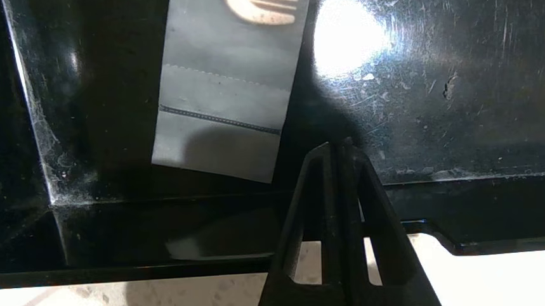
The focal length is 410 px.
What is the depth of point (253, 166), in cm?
14.6
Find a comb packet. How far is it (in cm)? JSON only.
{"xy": [230, 72], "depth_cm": 13.6}
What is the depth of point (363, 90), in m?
0.139
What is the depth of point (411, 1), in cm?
13.1
